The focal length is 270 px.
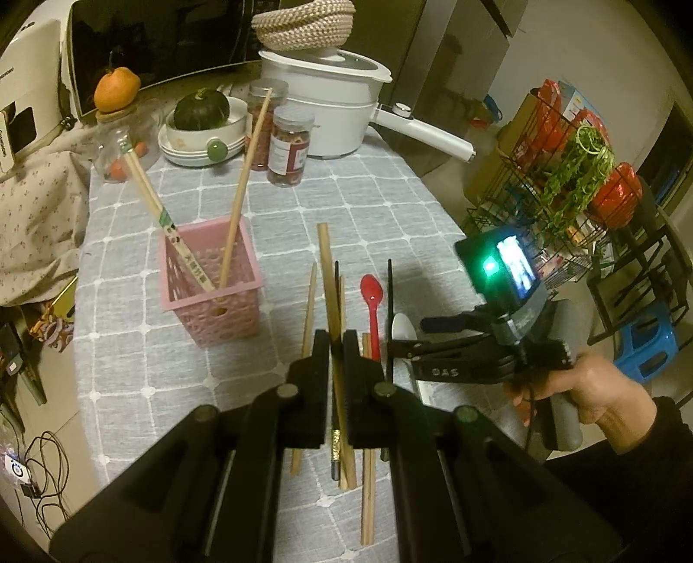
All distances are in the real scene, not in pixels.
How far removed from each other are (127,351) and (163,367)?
0.049m

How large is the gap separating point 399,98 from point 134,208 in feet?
1.954

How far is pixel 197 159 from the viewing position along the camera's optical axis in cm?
34.8

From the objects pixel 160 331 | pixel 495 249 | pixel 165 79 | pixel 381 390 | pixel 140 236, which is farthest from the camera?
pixel 165 79

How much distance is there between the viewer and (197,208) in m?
0.331

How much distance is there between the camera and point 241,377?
23.1 cm

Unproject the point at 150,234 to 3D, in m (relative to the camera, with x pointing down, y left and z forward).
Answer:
(-0.050, 0.245, 0.289)

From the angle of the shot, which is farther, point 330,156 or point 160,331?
point 330,156

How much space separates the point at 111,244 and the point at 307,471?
1.185 feet

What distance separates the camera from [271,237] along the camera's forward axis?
0.334 metres

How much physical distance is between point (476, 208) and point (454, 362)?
1.973ft

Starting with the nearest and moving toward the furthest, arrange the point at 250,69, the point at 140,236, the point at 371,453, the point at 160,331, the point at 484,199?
the point at 371,453, the point at 160,331, the point at 140,236, the point at 250,69, the point at 484,199

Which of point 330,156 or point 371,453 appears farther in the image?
point 330,156

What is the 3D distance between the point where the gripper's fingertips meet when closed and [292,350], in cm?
14.3

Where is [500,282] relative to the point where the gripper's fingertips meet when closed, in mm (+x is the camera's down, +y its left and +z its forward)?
(-28, -105, 15)

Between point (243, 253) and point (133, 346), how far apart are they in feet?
0.541

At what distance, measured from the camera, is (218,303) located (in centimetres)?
18.7

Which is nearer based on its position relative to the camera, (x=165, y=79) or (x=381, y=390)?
(x=381, y=390)

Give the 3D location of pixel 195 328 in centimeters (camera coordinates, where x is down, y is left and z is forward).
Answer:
(4.7, 11.8, 20.0)

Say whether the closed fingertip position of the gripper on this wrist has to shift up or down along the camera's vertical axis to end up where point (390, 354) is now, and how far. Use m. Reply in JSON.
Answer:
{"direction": "down", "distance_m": 0.050}

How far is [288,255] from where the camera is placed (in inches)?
12.76

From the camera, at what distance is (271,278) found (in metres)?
0.301

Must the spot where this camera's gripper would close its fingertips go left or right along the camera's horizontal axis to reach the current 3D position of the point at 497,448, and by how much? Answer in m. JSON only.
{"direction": "right", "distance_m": 0.044}

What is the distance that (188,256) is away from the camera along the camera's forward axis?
0.203 m

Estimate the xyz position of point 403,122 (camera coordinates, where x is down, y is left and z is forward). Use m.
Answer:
(-0.271, -0.123, 0.414)

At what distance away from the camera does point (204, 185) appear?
1.173 feet

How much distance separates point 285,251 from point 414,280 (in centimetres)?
17.2
